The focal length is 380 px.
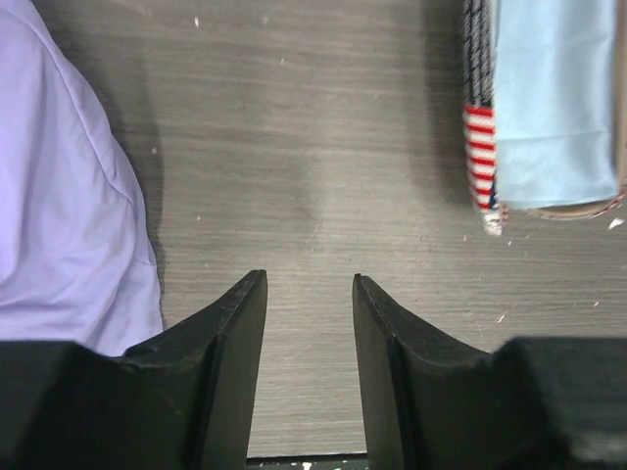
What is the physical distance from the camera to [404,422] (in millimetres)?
68

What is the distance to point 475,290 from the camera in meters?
0.27

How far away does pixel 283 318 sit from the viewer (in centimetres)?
25.5

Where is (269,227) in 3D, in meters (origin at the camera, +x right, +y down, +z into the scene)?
(-0.027, -0.005, 0.238)

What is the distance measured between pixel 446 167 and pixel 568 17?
100mm

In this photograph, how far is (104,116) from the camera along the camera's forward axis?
17.6 cm

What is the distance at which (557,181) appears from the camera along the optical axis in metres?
0.22

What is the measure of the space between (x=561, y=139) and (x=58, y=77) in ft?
0.84

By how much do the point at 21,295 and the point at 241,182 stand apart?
12.4cm

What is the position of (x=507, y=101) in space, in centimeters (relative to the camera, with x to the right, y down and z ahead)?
(11.5, -8.0, 22.6)

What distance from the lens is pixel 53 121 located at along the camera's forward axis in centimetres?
15.7

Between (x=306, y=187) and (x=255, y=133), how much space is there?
0.04 meters

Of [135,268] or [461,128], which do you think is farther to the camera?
[461,128]

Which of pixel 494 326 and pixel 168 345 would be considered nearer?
pixel 168 345

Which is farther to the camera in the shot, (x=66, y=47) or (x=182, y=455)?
(x=66, y=47)

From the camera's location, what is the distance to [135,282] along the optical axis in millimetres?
219

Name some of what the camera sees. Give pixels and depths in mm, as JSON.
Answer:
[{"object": "case", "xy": [480, 147], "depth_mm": 193}]

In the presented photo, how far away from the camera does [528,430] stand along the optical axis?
0.04 m
